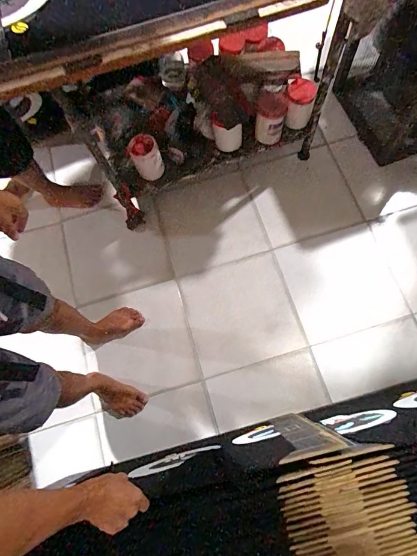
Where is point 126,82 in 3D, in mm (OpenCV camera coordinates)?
(-351, -836, 1490)

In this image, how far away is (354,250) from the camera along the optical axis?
53.21 inches

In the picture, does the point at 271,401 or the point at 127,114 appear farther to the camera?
the point at 127,114

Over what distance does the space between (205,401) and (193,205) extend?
0.787 meters

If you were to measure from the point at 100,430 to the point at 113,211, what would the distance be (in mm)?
895

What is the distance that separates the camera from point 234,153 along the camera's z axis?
135.1 cm

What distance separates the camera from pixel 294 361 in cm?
123.8

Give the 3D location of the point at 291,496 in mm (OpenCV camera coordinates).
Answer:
(147, 388, 612)

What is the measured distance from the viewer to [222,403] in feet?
4.006

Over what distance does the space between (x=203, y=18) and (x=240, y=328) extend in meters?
0.950

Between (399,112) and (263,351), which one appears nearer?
(263,351)

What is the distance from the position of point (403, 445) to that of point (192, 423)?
29.14 inches

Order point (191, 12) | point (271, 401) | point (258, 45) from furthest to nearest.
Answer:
1. point (258, 45)
2. point (271, 401)
3. point (191, 12)

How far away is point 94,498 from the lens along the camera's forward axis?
53.5 centimetres

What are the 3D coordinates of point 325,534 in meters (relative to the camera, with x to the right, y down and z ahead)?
(0.200, 0.435, 0.586)

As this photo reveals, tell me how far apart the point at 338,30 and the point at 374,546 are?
121.3 centimetres

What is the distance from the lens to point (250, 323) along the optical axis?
131.7cm

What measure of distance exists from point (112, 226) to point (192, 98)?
0.625 metres

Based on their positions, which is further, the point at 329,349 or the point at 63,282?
the point at 63,282

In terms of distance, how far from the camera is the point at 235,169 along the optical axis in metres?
1.529

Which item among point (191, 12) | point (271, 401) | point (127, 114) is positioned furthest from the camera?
point (127, 114)

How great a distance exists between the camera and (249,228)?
145.6cm

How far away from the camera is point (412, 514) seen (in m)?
0.583
